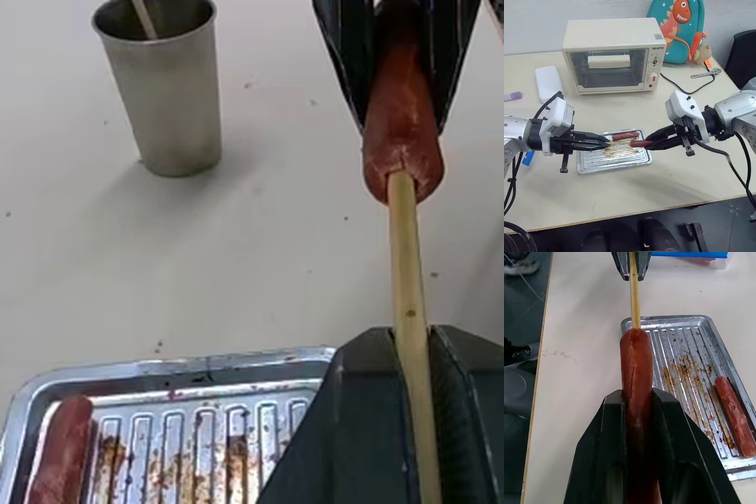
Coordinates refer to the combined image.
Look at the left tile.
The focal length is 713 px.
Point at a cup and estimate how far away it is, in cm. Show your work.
Location: (158, 79)
Edge pixels: (116, 85), (218, 81)
Size in pixels = √((218 − 116)² + (85 − 81)²) = 102 px
Actual size ≈ 5.4 cm
Distance = focal length × actual size ÷ size in pixels = 713 × 5.4 ÷ 102 = 37.7 cm
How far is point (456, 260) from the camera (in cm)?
33.7
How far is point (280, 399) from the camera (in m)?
0.279
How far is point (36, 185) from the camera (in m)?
0.392
